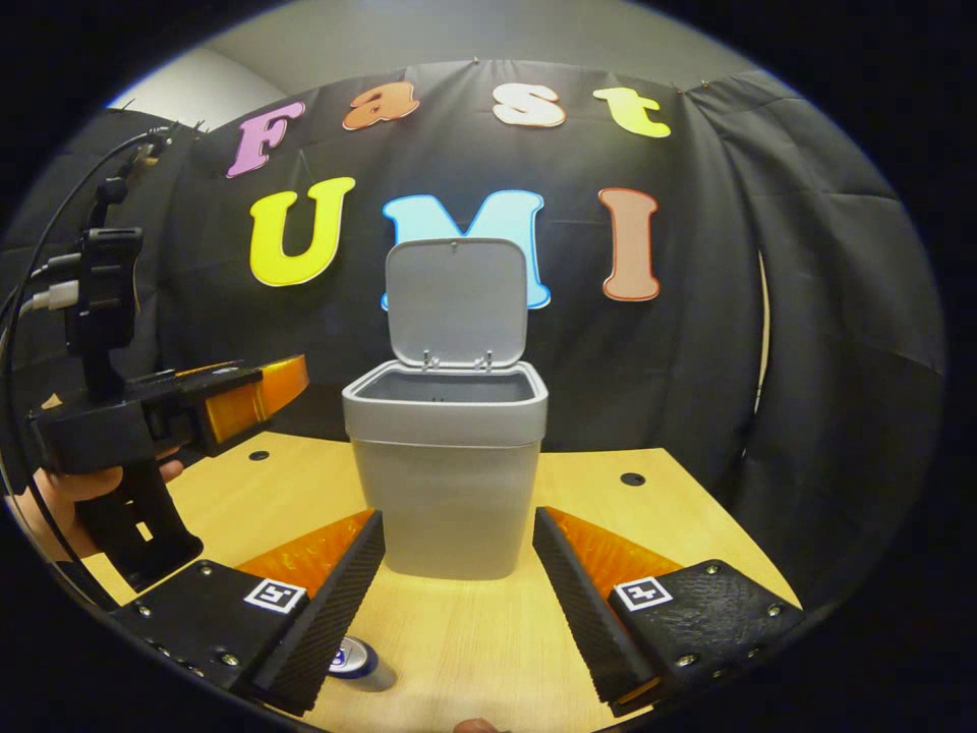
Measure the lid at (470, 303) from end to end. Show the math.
True size ≈ 19.0 cm
Opposite edges: (388, 303), (526, 303)
Size in the image = 526 - 388 = 138 px
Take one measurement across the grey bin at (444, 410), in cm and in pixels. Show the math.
True size ≈ 17.6 cm
Opposite edges: (344, 408), (546, 408)
Size in the image = 546 - 344 = 202 px
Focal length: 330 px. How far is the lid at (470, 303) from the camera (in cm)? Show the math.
Depth = focal length × true size / size in the image = 330 × 19.0 / 138 = 45.4 cm
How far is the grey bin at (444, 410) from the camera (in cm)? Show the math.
Depth = focal length × true size / size in the image = 330 × 17.6 / 202 = 28.8 cm
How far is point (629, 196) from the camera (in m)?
0.54
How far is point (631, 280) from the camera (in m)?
0.60
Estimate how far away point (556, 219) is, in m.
0.58
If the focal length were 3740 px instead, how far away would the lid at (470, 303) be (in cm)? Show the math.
Depth = focal length × true size / size in the image = 3740 × 19.0 / 138 = 514.9 cm
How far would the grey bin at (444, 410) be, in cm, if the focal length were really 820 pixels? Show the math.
Depth = focal length × true size / size in the image = 820 × 17.6 / 202 = 71.4 cm
